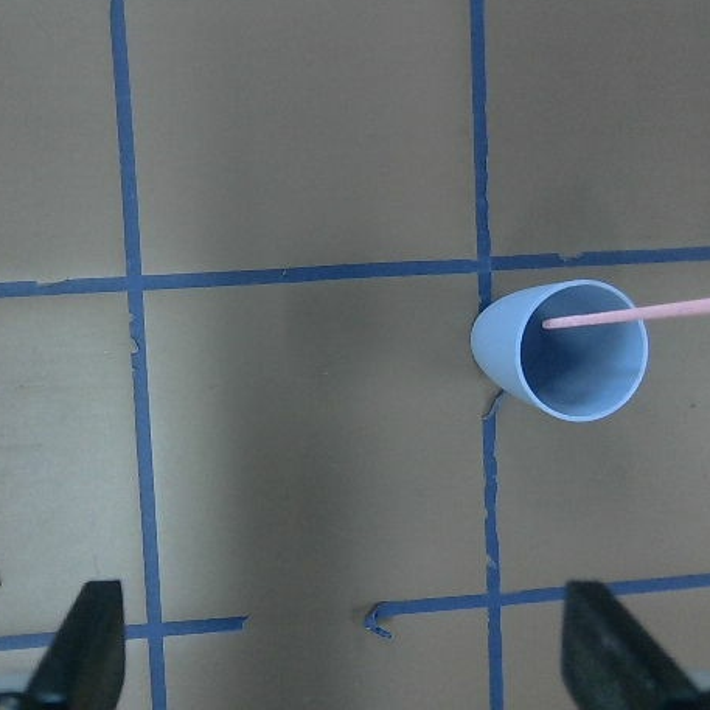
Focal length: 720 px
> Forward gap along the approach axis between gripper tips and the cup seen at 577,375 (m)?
0.30 meters
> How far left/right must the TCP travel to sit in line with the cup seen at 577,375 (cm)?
17 centimeters right
